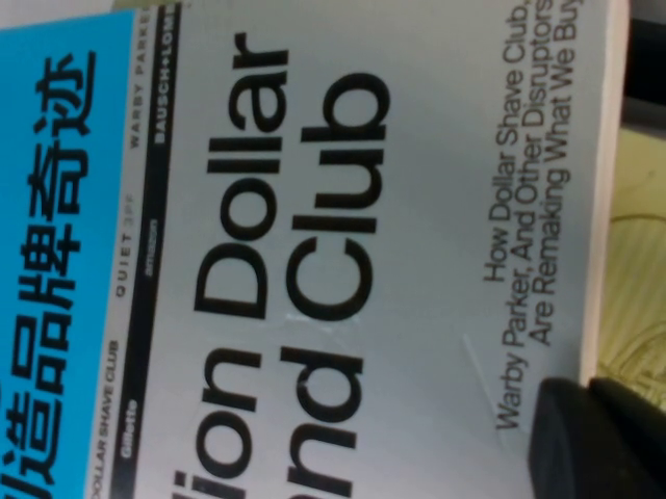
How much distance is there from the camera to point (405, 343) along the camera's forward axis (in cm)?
14.9

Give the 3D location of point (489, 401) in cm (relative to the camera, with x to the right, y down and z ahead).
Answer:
(3.5, 3.1, 14.0)

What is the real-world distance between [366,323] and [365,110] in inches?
2.11

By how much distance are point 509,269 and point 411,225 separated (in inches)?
0.99

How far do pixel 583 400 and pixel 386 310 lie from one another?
55 mm

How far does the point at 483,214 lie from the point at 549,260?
0.70 inches

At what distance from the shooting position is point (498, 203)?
14.3cm

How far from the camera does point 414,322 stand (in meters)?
0.148

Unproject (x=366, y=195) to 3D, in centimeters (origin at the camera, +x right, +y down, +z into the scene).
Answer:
(0.9, -1.7, 15.7)

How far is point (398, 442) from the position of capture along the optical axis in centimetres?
14.8

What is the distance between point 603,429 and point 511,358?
1.67 inches

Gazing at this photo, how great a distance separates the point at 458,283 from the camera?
14.5 cm

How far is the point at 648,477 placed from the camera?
0.278 ft

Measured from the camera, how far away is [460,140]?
148mm

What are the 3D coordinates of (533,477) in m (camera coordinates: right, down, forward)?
(0.038, 0.041, 0.120)

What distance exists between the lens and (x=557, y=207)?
0.450ft

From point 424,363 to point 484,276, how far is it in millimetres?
25

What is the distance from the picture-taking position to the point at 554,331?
0.135 metres
